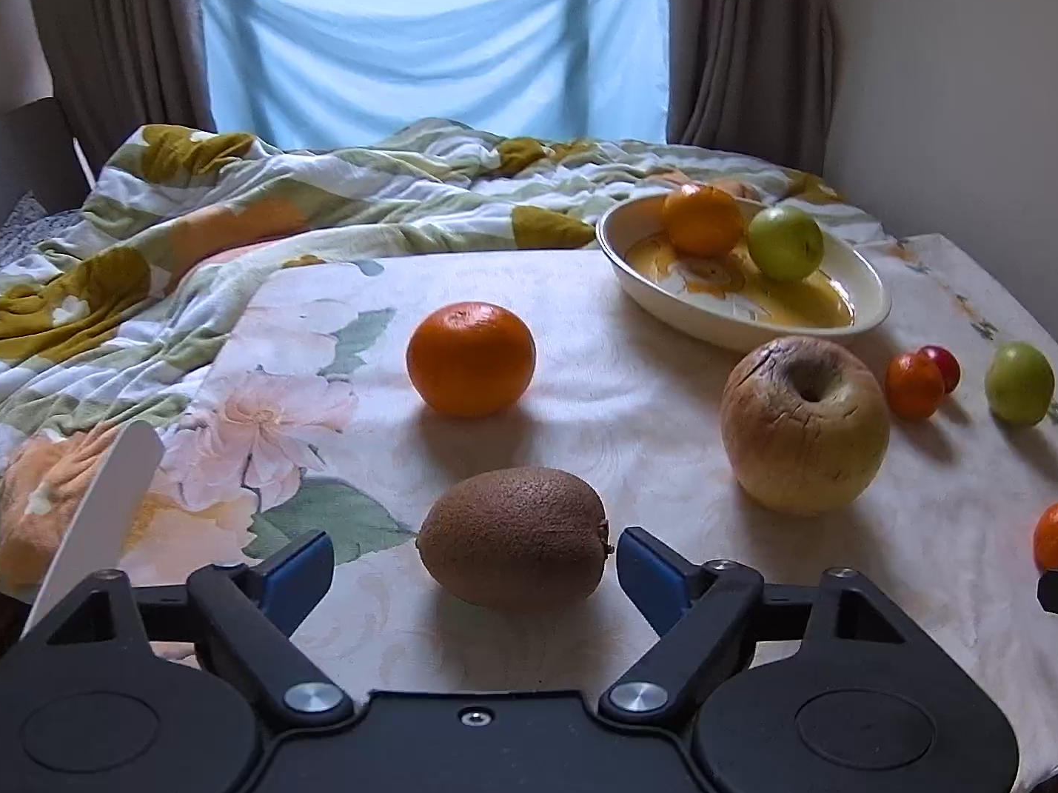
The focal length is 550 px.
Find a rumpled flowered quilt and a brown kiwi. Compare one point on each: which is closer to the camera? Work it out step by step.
Rumpled flowered quilt: at (180, 266), depth ~ 78.1 cm
Brown kiwi: at (512, 534), depth ~ 16.1 cm
Comparison: 16.1 < 78.1
Answer: brown kiwi
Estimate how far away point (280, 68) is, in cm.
126.0
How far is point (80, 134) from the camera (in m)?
1.110
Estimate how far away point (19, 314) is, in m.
0.642
